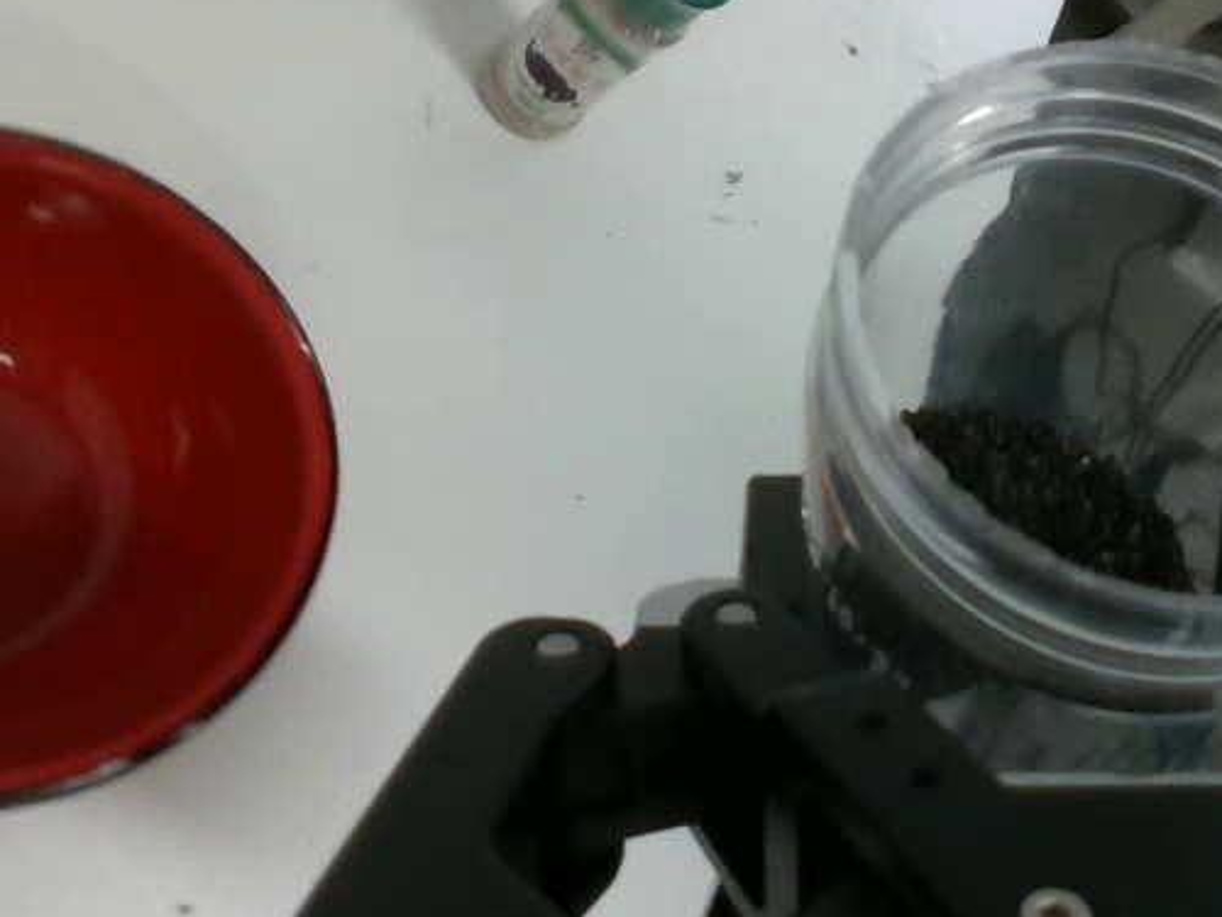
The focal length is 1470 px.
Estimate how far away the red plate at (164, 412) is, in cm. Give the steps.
True span ≈ 13.2 cm
Edge pixels: (168, 191), (168, 744)
Apparent span = 744 - 191 = 553 px
Depth = focal length * true span / apparent span = 1470 * 13.2 / 553 = 35.1 cm
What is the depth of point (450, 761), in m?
0.121
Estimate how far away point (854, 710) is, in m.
0.118
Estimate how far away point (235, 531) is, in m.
0.369
